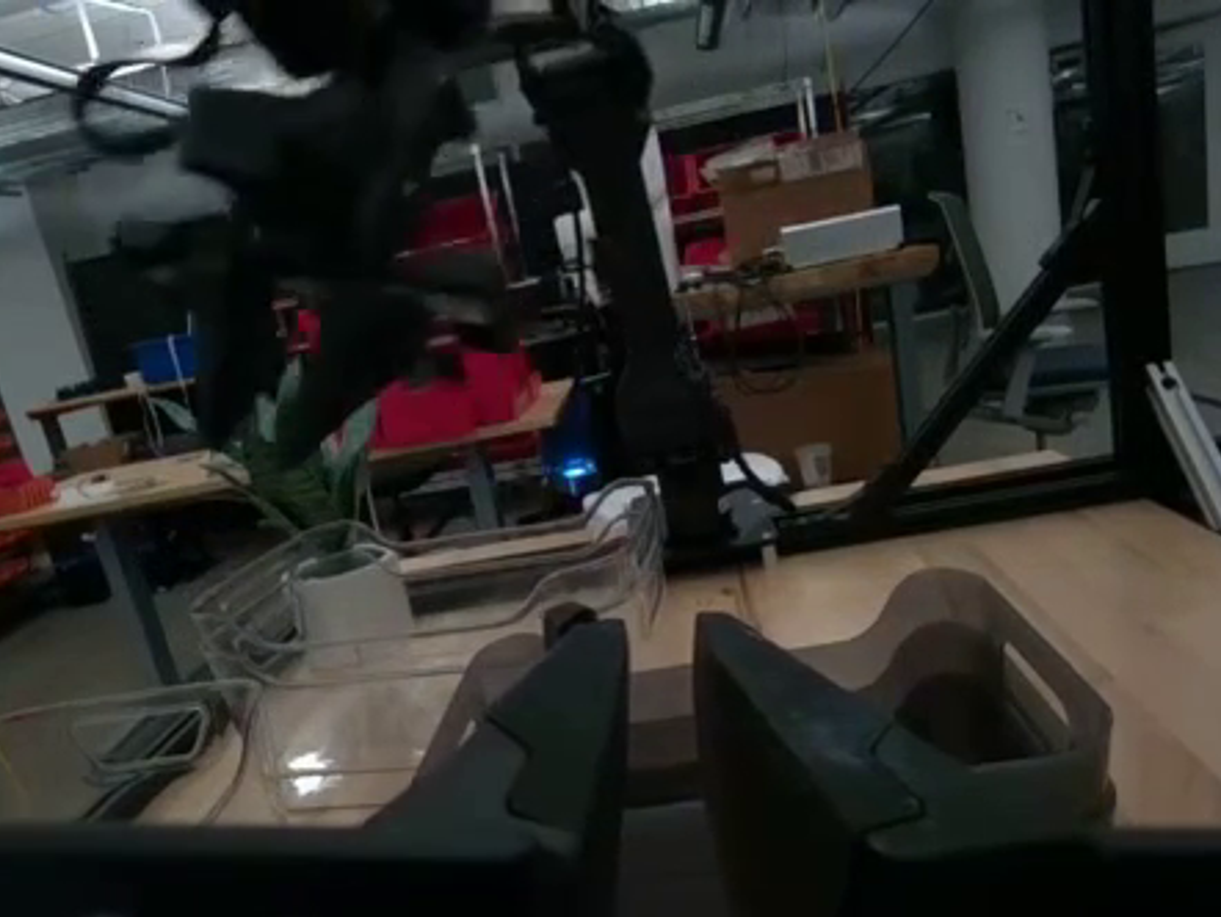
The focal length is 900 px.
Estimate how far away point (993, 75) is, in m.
4.088
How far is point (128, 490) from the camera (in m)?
2.654
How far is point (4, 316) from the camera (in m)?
4.802
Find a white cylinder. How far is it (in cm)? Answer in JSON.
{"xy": [1006, 183], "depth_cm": 419.2}
